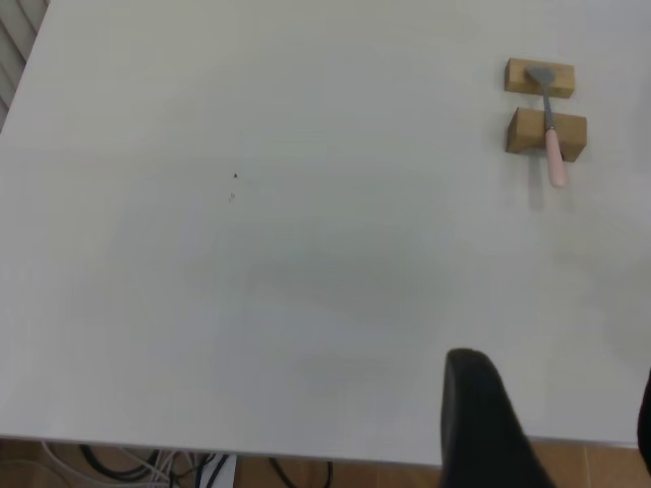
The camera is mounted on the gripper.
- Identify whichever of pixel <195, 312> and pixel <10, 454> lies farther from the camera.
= pixel <10, 454>
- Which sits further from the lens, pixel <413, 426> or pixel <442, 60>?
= pixel <442, 60>
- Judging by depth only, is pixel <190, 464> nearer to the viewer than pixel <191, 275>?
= No.
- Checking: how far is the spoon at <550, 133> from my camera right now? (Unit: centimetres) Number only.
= 55.0
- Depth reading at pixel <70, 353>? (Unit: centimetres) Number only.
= 49.0
